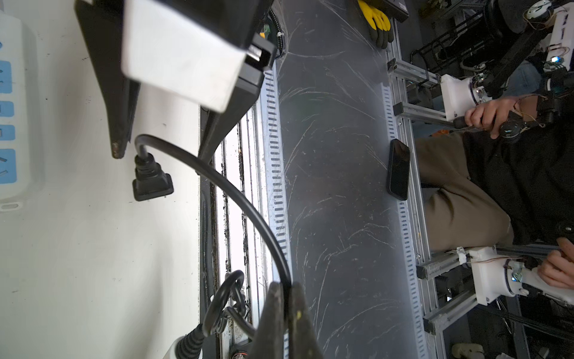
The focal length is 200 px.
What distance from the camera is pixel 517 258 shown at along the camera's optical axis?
0.588 metres

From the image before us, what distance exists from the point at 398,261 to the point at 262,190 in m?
0.395

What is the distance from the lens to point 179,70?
0.060 metres

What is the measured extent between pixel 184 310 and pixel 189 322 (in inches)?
0.72

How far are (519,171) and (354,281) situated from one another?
2.131 feet

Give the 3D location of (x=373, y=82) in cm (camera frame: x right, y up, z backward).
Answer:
(24.0, 24.7, -54.8)

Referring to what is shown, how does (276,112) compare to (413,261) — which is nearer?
(276,112)

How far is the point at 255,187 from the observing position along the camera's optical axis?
355mm

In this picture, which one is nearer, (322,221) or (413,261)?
(322,221)

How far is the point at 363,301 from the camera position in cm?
43.5

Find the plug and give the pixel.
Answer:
(152,183)

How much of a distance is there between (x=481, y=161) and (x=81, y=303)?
1.068 m

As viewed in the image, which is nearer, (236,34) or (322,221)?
(236,34)

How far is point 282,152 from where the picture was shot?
15.30 inches

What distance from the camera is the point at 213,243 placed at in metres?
0.315

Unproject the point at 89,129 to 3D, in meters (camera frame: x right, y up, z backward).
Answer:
(-0.257, 0.060, -0.261)

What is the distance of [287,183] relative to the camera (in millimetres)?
384

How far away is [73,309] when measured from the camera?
0.233 metres
